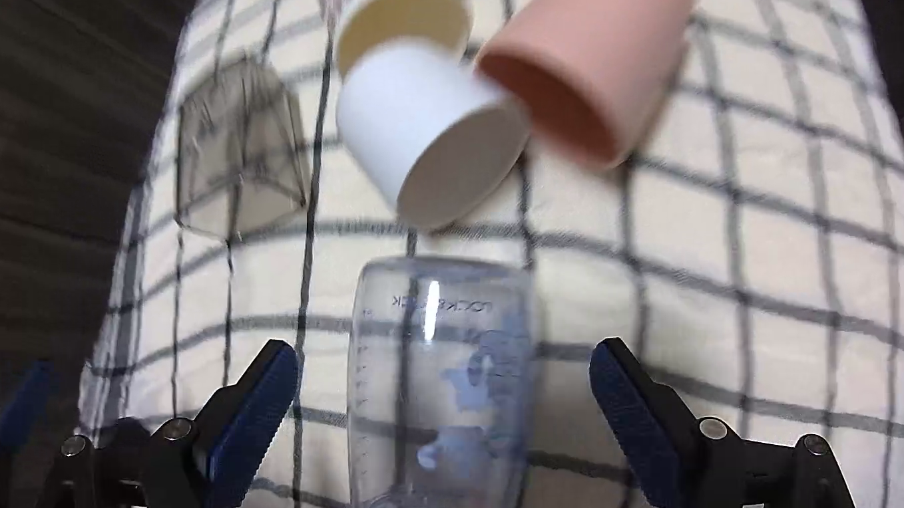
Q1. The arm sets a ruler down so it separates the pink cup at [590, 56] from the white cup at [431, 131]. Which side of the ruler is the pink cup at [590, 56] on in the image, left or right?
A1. Right

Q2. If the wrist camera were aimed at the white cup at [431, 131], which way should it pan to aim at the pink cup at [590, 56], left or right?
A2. Right

